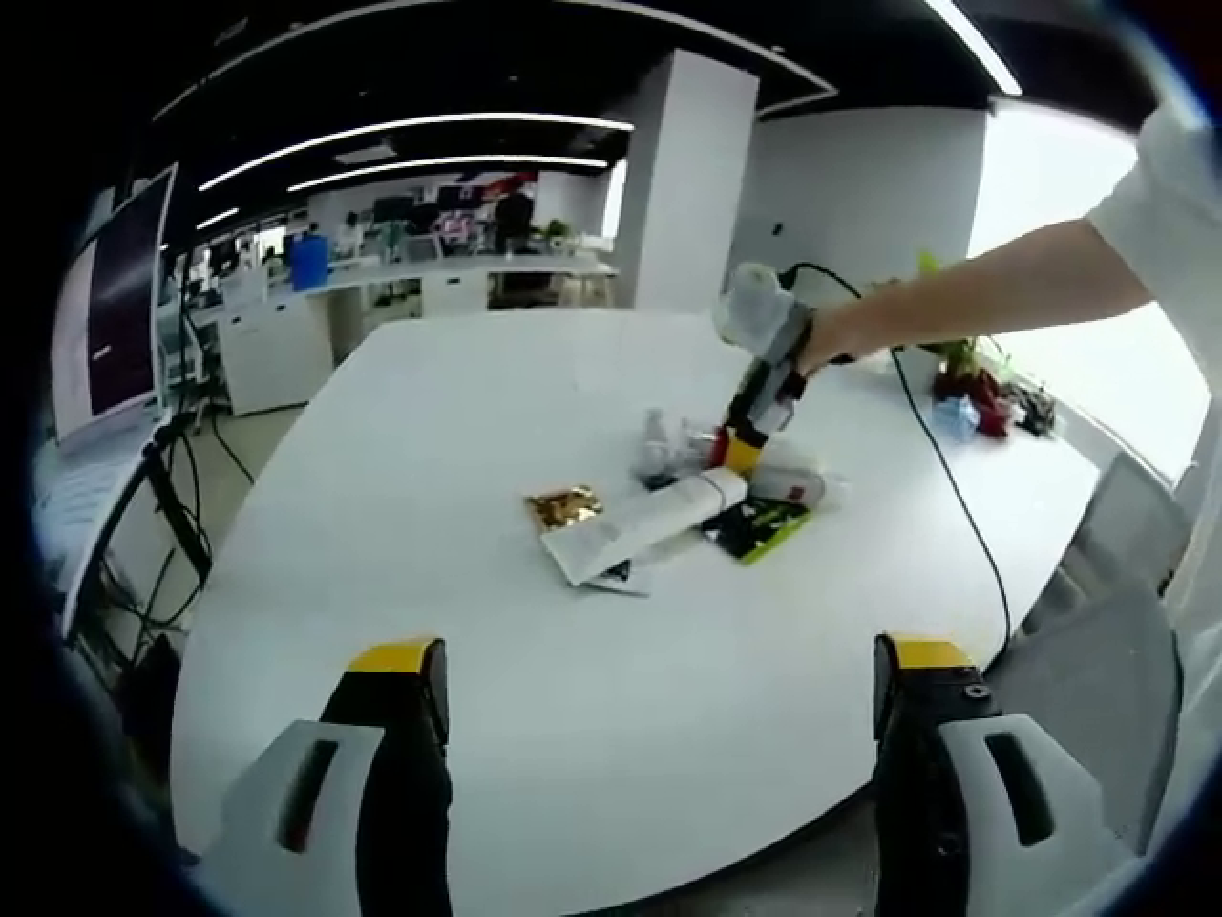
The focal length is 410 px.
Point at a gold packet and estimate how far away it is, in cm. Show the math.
Location: (575, 505)
Opposite edges: (531, 515), (598, 498)
Size in the image = sqrt((598 - 531)^2 + (515 - 498)^2) = 69 px
Actual size: about 6.4 cm
Distance from the camera = focal length * actual size / size in the image = 410 * 6.4 / 69 = 38.0 cm
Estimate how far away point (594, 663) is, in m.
0.233
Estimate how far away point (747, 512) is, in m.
0.382
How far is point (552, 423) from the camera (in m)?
0.488
